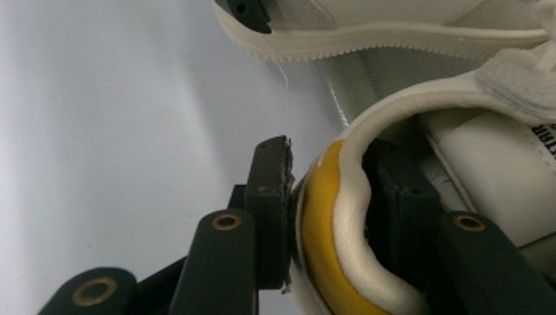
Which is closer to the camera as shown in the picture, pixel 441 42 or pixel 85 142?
pixel 441 42

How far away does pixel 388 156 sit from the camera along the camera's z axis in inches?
3.36

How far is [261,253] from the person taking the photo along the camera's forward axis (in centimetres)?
7.4

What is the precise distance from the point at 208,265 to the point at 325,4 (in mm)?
89

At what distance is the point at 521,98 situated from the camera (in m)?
0.077

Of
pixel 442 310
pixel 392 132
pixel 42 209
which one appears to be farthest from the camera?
pixel 42 209

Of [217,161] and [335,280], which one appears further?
[217,161]

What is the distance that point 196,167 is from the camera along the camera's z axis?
0.526ft

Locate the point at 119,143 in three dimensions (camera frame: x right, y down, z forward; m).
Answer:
(-0.072, -0.006, 0.162)

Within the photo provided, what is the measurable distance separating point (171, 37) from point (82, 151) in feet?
0.223

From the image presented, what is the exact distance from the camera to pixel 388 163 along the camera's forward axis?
0.269 ft

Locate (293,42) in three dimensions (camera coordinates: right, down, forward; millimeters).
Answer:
(6, -41, 122)

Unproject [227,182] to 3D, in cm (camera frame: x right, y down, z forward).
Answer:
(-2.2, 1.1, 15.9)

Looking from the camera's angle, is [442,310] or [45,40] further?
[45,40]

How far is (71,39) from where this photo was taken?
173 millimetres

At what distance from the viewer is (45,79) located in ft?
0.552

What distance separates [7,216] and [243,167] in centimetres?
10.1

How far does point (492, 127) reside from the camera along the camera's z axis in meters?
0.085

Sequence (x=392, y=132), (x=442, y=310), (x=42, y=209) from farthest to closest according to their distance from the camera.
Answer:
(x=42, y=209) → (x=392, y=132) → (x=442, y=310)

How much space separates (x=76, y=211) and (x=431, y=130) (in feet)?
0.479

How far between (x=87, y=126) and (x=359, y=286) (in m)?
0.146

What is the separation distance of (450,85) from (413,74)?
0.304 feet

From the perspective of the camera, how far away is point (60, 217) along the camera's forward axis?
0.507 ft
